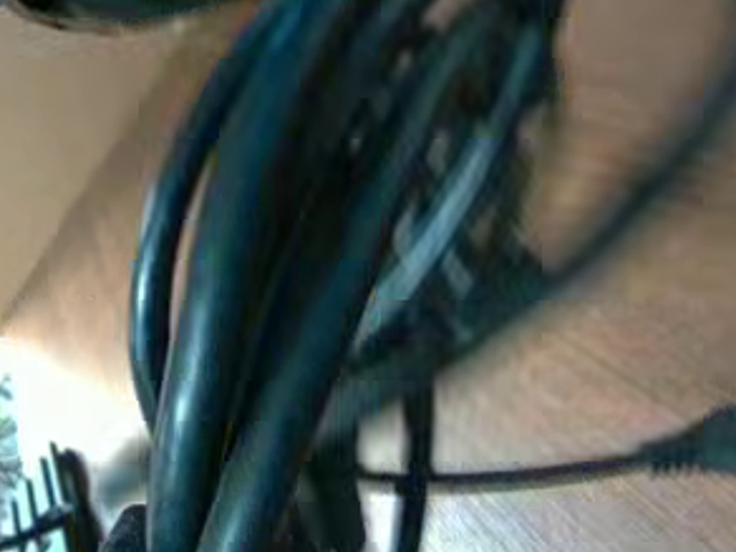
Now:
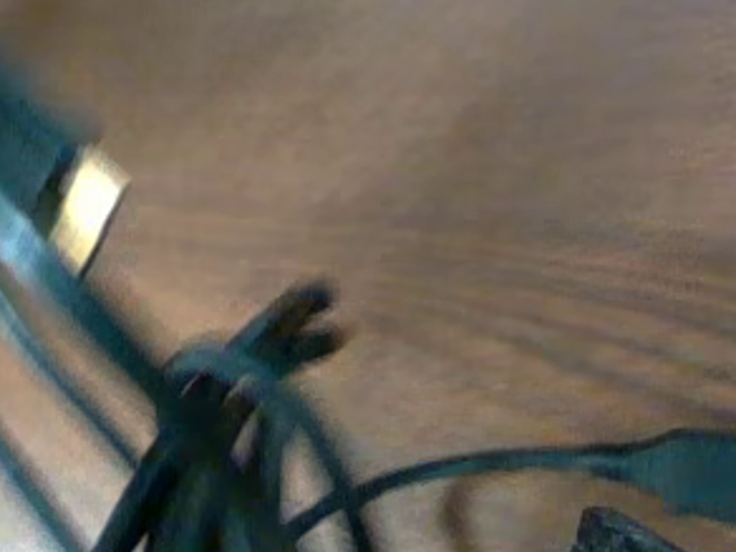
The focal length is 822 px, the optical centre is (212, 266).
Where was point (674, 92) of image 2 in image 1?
out of view
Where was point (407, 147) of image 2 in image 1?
out of view
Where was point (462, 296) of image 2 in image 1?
out of view
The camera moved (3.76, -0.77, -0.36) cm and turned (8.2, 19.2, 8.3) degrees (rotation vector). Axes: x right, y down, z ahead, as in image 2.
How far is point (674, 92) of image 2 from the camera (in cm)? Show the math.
Same point in image 1: out of view, so can't triangulate
Depth by eye ≈ 24.9 cm
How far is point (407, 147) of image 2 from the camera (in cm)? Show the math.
Same point in image 1: out of view, so can't triangulate
Depth by eye ≈ 31.5 cm
